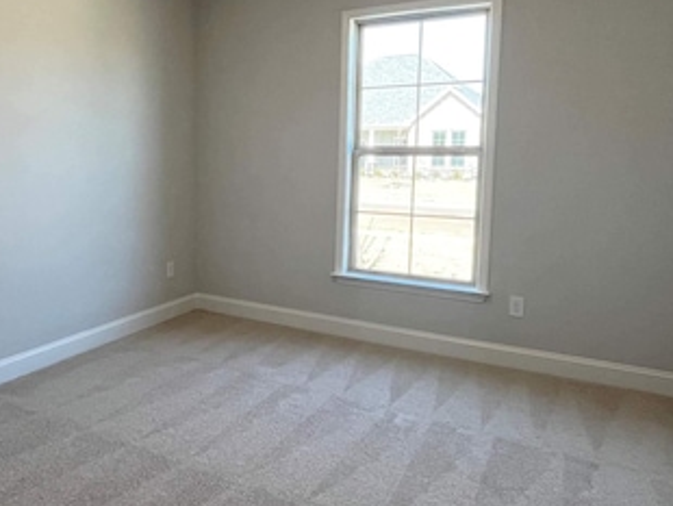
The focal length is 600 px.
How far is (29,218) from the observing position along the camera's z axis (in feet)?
10.1

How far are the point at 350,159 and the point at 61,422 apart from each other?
247 centimetres

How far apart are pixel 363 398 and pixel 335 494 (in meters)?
0.92

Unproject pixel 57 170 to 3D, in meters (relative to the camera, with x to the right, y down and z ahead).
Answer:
(-1.64, -0.48, 3.24)

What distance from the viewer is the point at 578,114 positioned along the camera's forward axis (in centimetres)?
357

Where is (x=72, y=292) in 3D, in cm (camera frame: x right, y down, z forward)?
(-162, 25, 344)

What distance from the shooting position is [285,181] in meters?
4.28

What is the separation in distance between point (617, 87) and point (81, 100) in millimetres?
2983

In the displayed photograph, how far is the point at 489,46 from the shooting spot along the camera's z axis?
3.69m

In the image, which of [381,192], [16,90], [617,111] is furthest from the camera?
[381,192]

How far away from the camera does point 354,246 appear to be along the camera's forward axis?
4268 millimetres

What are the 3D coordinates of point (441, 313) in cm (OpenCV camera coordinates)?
(61, 37, 400)

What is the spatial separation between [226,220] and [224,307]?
681 mm

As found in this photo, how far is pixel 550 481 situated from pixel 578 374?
1252 millimetres

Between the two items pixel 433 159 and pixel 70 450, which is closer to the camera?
pixel 70 450

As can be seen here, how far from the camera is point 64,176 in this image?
329 centimetres

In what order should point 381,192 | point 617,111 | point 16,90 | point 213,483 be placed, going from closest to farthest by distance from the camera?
point 213,483, point 16,90, point 617,111, point 381,192

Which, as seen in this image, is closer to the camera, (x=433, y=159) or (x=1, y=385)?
(x=1, y=385)

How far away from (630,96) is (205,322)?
9.66 ft

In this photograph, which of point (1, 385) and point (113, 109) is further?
point (113, 109)

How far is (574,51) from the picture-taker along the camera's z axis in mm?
3531

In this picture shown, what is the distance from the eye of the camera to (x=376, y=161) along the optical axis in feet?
13.5

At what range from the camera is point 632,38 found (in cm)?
343
